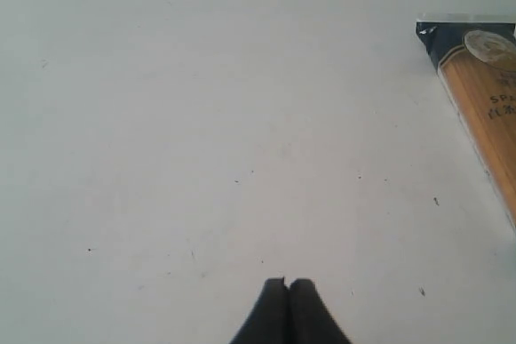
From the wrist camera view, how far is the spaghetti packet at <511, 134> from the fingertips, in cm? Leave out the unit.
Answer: 25.8
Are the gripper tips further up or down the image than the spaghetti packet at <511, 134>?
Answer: down
